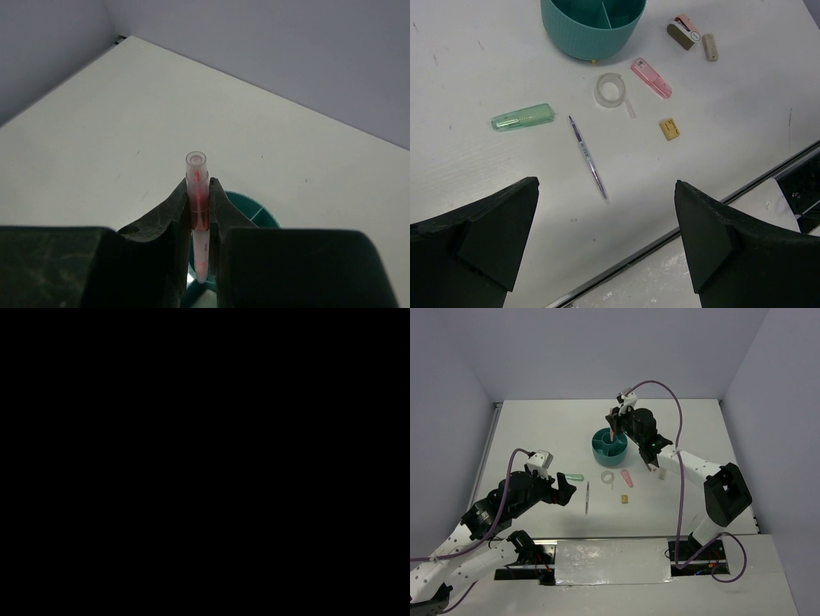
Would you say the thin dark pen at (587, 156) is left or right of the gripper? The thin dark pen at (587, 156)? left.
In the direction the gripper is pointing, how far off is the metal strip at (743, 189)? That'd be 15.7 cm.
Would the gripper still be short of the thin dark pen at (587, 156) after advancing 30 cm in the direction it points? Yes or no? no
